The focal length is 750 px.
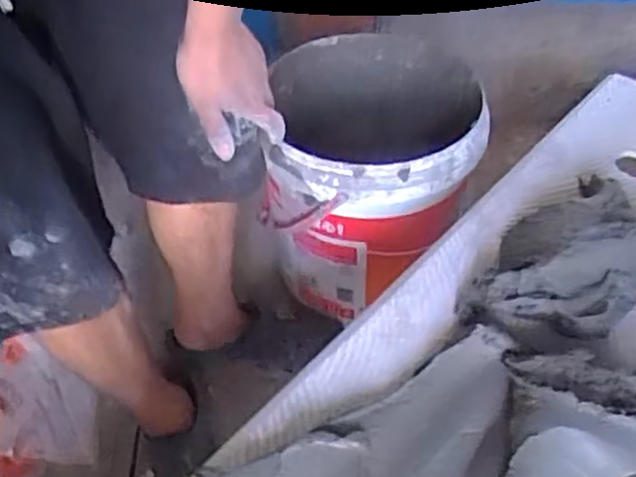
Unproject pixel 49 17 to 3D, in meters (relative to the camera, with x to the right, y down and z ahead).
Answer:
(-0.228, -0.188, 0.633)

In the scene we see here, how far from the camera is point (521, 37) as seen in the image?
159.8cm

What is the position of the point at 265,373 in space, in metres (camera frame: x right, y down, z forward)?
(-0.076, 0.195, 1.075)

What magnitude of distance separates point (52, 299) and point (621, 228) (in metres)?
0.524

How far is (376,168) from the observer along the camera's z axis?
35.48 inches

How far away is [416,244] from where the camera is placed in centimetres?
103.0

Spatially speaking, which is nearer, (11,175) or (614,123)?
(11,175)

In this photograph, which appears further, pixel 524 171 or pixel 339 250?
pixel 339 250

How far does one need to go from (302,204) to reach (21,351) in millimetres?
431

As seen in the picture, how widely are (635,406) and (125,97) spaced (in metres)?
0.514

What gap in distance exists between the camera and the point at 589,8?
163.8 cm

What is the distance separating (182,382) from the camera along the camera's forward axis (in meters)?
1.013

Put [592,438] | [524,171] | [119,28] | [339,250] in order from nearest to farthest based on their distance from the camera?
[592,438] < [119,28] < [524,171] < [339,250]

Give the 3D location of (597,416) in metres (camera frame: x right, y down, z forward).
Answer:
(0.213, 0.136, 0.571)

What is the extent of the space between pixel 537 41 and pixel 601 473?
1.223 metres

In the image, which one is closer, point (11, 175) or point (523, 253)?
point (11, 175)

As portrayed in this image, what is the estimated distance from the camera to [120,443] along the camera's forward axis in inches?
40.18

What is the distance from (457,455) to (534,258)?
0.205 meters

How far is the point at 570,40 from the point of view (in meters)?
1.600

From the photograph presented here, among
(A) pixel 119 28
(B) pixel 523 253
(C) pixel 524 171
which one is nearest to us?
(A) pixel 119 28

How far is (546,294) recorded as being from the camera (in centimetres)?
67.0

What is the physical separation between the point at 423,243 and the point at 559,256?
0.361 metres

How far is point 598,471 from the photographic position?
1.847 ft
